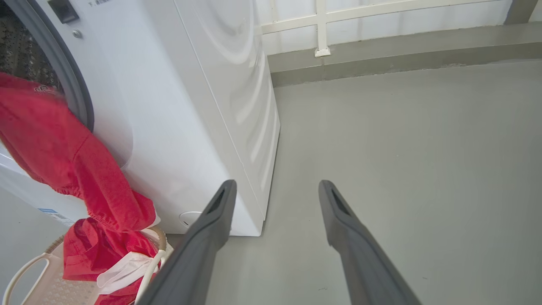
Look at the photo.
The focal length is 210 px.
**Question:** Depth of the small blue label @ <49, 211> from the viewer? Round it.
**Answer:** Around 50 centimeters

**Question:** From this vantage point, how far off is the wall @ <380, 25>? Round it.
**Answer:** Around 98 centimeters

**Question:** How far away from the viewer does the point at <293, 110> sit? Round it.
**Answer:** Around 82 centimeters

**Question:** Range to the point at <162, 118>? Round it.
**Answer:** Around 25 centimeters

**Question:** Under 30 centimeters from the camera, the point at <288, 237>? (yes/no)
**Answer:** No

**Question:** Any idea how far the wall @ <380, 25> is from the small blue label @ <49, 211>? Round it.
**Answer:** Around 141 centimeters

